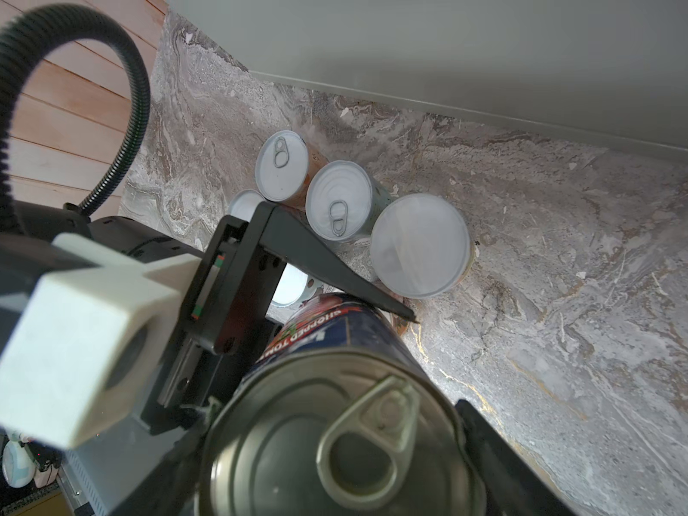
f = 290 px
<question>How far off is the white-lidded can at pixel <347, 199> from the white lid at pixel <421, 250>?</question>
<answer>About 9.5 cm</answer>
